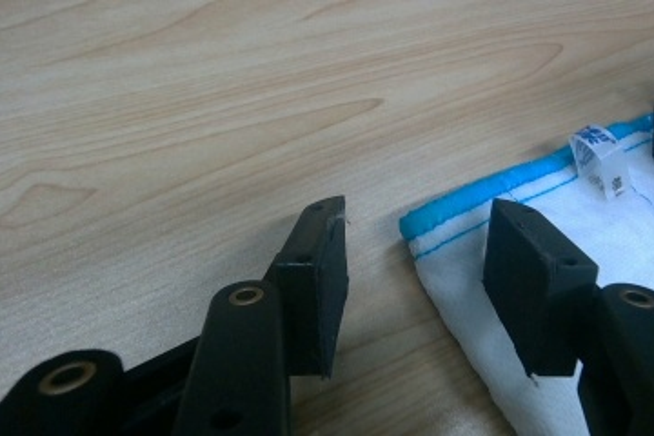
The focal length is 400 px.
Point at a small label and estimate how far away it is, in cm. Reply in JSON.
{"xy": [598, 157], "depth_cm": 11.1}
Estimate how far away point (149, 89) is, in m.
0.123
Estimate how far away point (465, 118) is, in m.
0.146
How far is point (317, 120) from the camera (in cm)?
13.1
